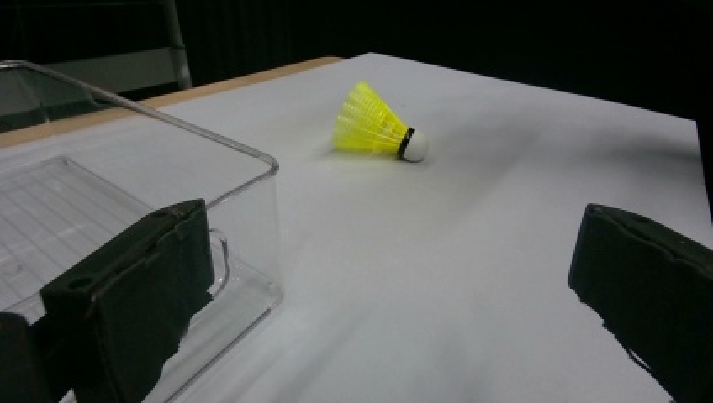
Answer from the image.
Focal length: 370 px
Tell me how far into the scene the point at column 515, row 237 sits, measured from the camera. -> The camera is 0.248 m from the point at column 515, row 237.
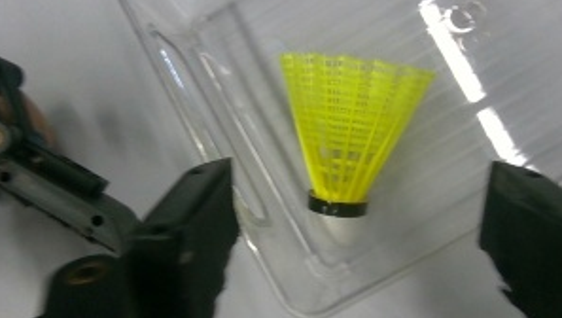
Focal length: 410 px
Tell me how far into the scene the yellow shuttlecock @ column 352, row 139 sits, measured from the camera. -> The camera is 0.162 m from the yellow shuttlecock @ column 352, row 139.
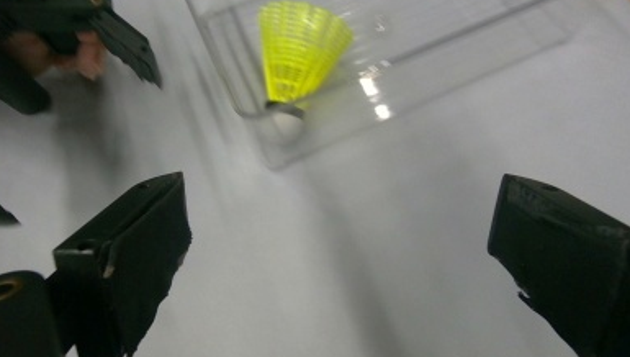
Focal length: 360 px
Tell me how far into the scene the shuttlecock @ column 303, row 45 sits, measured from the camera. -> The camera is 0.221 m from the shuttlecock @ column 303, row 45.
